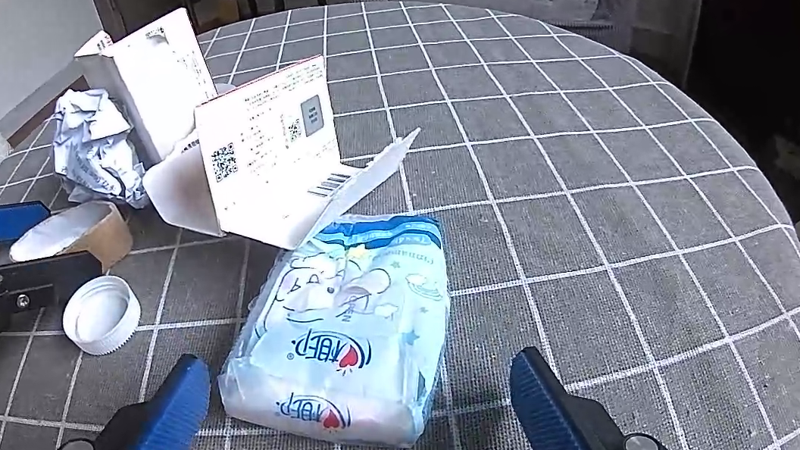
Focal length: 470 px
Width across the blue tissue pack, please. Roughly 0.056 meters
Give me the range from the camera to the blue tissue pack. Roughly 0.126 meters
